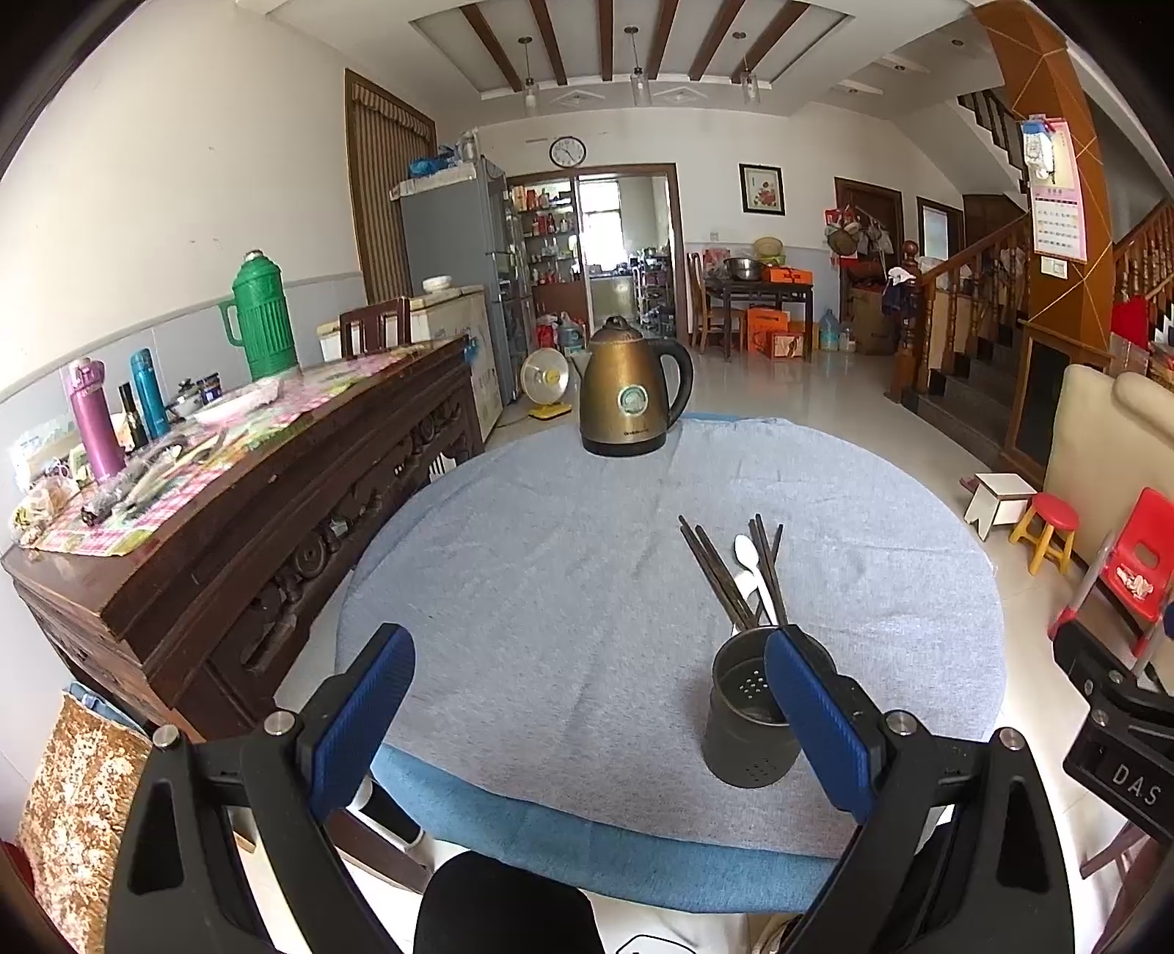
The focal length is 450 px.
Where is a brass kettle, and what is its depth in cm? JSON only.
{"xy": [625, 415], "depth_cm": 74.8}
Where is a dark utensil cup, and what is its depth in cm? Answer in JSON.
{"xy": [748, 743], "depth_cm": 24.0}
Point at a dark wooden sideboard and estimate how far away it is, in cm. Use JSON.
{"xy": [287, 514], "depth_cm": 44.2}
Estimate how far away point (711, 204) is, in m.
3.791
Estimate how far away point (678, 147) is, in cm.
347.5
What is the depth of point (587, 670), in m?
0.392
